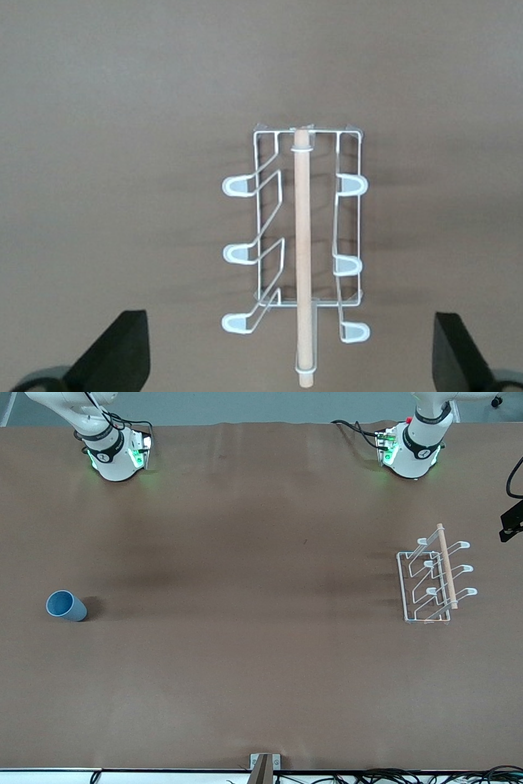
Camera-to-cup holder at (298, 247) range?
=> about 448 mm
